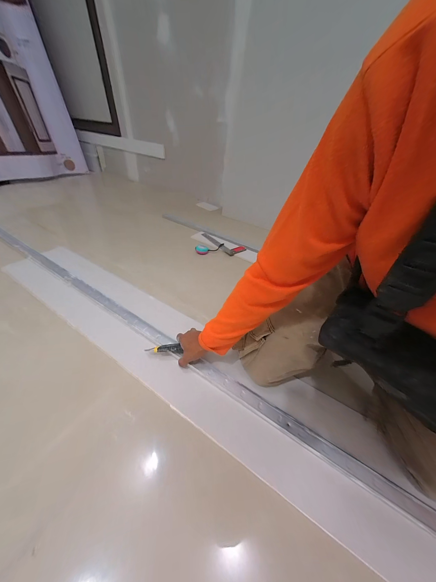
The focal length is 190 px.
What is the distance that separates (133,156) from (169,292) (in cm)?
202.9

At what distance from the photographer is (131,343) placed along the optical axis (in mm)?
595

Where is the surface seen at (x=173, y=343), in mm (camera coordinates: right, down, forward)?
(-140, 163, 592)

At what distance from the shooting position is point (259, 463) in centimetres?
41.6

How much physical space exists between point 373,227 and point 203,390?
1.675 ft

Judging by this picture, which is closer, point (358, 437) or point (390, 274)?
point (390, 274)

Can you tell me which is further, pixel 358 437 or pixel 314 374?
pixel 314 374

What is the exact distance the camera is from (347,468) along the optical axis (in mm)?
405

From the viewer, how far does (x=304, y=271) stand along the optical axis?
0.272m

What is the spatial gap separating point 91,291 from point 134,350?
0.349 m

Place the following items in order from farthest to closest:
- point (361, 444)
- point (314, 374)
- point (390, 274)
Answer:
1. point (314, 374)
2. point (361, 444)
3. point (390, 274)

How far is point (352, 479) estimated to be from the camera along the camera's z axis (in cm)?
39.6

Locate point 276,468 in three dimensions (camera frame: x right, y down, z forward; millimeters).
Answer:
(128, 384, 411)

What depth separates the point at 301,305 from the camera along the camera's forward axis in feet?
1.402

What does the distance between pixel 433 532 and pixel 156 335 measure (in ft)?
2.342

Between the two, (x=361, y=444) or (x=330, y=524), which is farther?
(x=361, y=444)

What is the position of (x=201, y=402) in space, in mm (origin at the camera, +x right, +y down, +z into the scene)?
(-44, 292, 498)

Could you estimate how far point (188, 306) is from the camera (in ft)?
2.459

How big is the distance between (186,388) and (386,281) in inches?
19.69

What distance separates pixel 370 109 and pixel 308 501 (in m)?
0.603

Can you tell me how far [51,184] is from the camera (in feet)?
6.653

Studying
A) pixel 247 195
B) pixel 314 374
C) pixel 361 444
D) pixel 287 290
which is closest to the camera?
pixel 287 290

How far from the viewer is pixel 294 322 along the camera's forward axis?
429 mm
